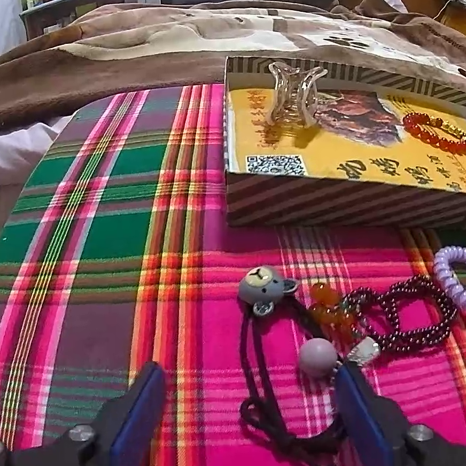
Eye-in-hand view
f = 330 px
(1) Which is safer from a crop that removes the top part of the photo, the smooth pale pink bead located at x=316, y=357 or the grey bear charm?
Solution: The smooth pale pink bead.
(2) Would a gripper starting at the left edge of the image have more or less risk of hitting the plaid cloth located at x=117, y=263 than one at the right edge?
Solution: More.
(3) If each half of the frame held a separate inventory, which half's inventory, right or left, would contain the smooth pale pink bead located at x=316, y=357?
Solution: Right.
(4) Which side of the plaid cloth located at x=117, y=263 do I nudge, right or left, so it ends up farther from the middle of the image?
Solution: Right.
